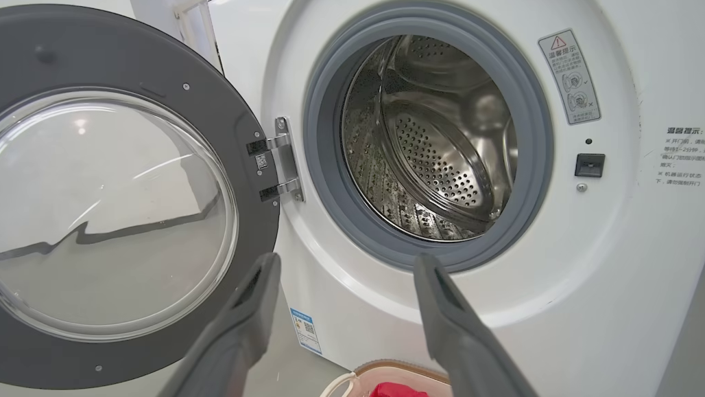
1. what is distance of the point at (585, 295) to the camera
In centimetres, please. A rough figure will do.
approximately 35 cm
2. what is distance of the point at (396, 275) to the camera
In centimetres, please. A rough figure will do.
approximately 51 cm
3. what is distance of the point at (305, 38) to the camera
In centimetres, please. A rough figure will do.
approximately 44 cm
4. what is distance of the point at (267, 378) to the camera
In centimetres, please. A rough figure will do.
approximately 69 cm
5. what is distance of the point at (505, 232) to the camera
In centimetres, please. A rough figure will do.
approximately 39 cm
6. what is distance of the point at (605, 240) to the camera
In centimetres, please. A rough figure will do.
approximately 33 cm
7. From this vantage point, how far off is the point at (52, 289)? In centimetres, please. A rough figure will do.
approximately 35 cm
8. For the log: distance between the point at (585, 295) and the point at (305, 38)? In centimetres, please. A rough figure will do.
approximately 44 cm
